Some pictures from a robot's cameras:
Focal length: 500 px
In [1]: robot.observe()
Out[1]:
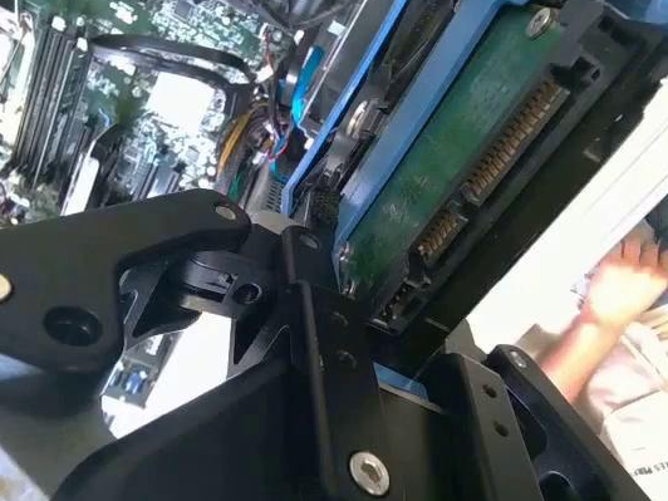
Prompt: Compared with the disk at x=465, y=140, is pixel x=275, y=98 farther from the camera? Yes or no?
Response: Yes

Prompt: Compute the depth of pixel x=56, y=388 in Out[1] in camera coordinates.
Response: 6.1 cm

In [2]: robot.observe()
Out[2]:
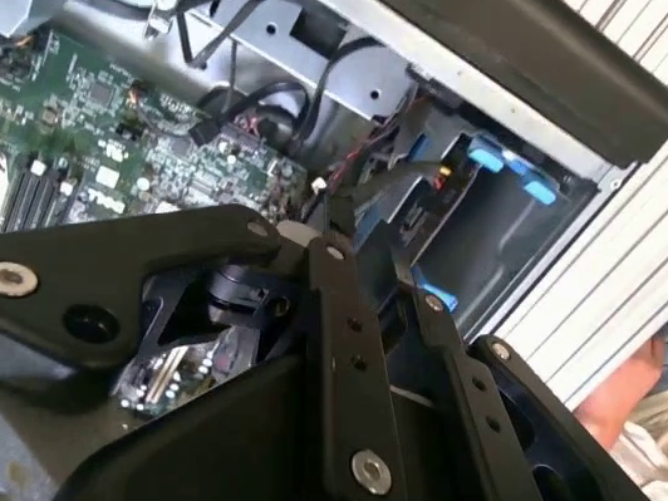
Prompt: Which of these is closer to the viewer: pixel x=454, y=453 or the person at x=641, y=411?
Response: Pixel x=454, y=453

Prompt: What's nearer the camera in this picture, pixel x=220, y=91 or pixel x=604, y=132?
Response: Pixel x=604, y=132

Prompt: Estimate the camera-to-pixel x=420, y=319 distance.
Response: 11.5 cm

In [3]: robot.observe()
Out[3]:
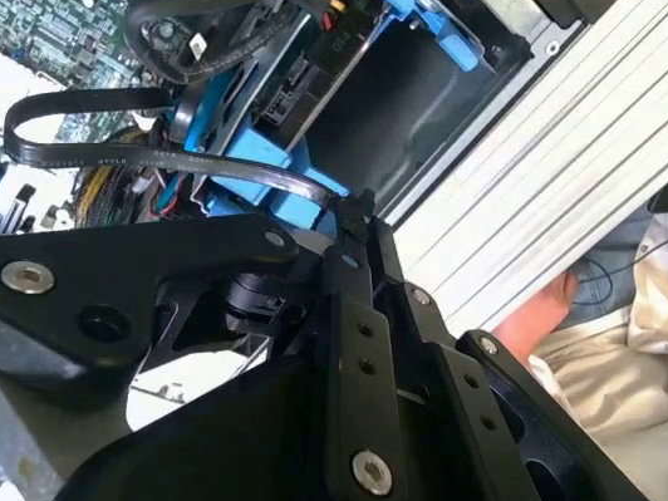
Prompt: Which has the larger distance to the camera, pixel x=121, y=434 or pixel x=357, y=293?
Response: Pixel x=357, y=293

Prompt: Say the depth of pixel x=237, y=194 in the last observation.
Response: 20.1 cm

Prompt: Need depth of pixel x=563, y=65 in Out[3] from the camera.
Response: 35.3 cm

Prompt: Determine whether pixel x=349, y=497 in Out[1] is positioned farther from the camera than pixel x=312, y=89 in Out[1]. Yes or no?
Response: No

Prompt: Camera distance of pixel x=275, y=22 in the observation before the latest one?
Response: 24.1 cm

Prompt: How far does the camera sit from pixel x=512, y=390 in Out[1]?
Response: 11.1 cm

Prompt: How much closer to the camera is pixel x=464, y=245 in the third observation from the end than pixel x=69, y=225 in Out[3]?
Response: 24.8 cm

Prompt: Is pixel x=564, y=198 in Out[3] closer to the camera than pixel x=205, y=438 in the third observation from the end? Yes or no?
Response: No

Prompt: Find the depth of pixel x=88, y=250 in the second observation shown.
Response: 7.9 cm

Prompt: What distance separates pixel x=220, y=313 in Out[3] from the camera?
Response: 10.4 cm

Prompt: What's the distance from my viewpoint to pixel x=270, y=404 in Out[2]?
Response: 7.6 cm

